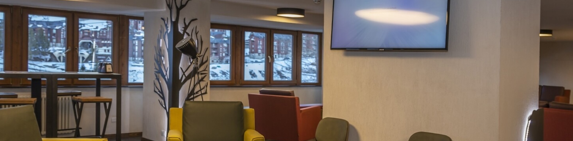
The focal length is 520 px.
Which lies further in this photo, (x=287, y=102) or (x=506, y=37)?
(x=287, y=102)

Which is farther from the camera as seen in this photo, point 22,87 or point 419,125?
point 22,87

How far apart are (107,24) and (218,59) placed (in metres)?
2.10

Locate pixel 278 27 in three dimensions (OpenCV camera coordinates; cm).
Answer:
(-15, -79, 942)

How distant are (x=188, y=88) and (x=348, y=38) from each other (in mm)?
3055

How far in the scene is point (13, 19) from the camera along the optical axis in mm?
6518

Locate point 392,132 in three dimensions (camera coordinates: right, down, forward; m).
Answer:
(0.83, 0.49, 4.12)

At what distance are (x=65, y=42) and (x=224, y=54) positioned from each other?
2.75 metres

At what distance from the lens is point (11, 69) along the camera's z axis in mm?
6557

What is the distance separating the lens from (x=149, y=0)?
264 inches

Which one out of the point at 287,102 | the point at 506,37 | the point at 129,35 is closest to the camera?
the point at 506,37

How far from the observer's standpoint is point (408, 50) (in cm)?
385

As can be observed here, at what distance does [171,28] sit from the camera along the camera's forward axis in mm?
6577

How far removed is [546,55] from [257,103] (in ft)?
30.9

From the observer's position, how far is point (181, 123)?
473 cm

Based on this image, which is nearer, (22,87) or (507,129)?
(507,129)

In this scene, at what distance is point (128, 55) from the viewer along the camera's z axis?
297 inches

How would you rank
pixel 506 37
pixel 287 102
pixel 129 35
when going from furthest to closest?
pixel 129 35
pixel 287 102
pixel 506 37

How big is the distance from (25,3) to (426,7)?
491 centimetres

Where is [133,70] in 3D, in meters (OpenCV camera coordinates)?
(-2.25, 0.00, 7.63)

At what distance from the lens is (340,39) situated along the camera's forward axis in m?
4.32

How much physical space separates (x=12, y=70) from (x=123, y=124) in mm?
1657

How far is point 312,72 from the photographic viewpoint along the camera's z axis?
1048 cm
